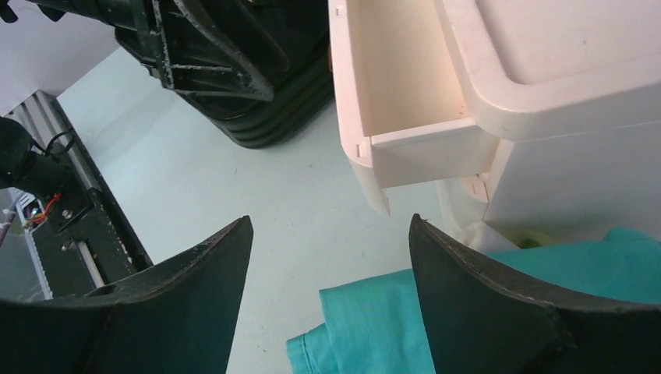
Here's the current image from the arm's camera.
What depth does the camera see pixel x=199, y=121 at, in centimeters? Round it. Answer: Its depth is about 56 centimeters.
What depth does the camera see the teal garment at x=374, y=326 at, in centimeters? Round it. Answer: Its depth is about 21 centimeters.
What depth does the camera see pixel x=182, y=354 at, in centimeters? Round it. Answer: Its depth is about 8 centimeters.
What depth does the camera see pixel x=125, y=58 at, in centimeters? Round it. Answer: Its depth is about 70 centimeters.
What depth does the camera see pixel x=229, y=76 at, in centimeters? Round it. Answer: Its depth is about 28 centimeters.
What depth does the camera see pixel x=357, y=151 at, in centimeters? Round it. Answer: Its depth is about 19 centimeters.
